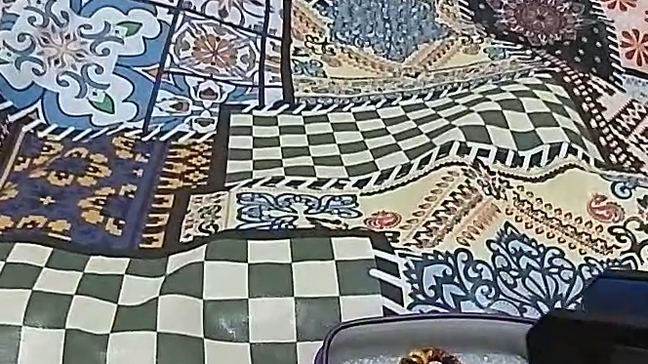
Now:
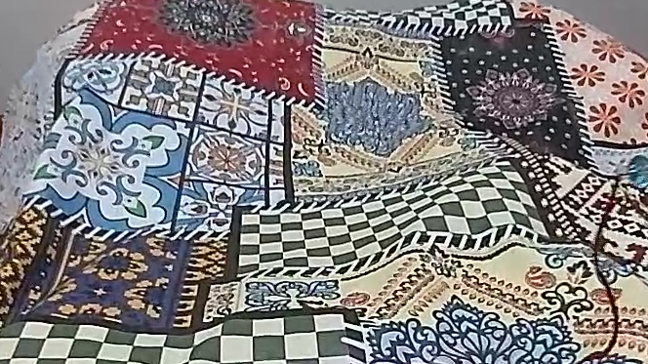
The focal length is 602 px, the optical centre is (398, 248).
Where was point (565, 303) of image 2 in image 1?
[637, 243]
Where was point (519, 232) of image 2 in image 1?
[575, 153]
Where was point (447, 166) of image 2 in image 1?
[475, 74]
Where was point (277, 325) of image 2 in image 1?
[281, 249]
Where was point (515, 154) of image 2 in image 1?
[554, 68]
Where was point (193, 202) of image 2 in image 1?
[173, 98]
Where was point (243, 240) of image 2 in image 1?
[232, 143]
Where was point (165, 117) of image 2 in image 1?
[145, 1]
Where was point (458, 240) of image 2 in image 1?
[503, 156]
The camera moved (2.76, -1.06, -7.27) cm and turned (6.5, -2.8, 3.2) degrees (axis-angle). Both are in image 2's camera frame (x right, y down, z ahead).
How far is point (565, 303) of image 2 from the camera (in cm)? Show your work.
In image 1: (637, 243)
Lens distortion: too large to triangulate
Depth by eye ≈ 31.8 cm
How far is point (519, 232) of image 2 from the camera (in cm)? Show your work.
In image 1: (575, 153)
Lens distortion: too large to triangulate
Depth by eye ≈ 36.3 cm
